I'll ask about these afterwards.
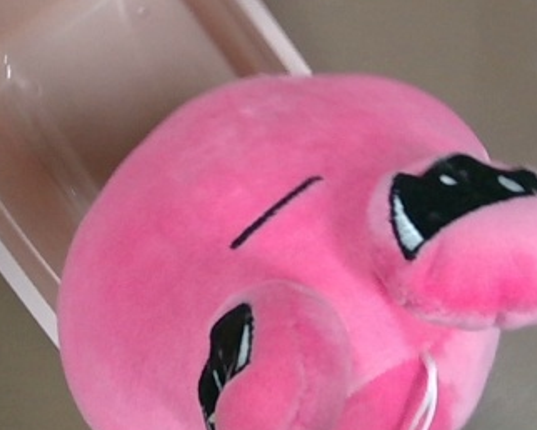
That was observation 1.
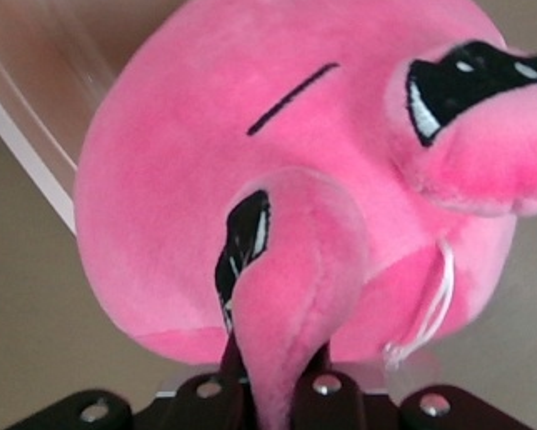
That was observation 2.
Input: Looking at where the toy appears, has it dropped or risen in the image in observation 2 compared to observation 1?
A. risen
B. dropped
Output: A
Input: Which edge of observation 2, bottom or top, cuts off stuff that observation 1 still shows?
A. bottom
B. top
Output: B
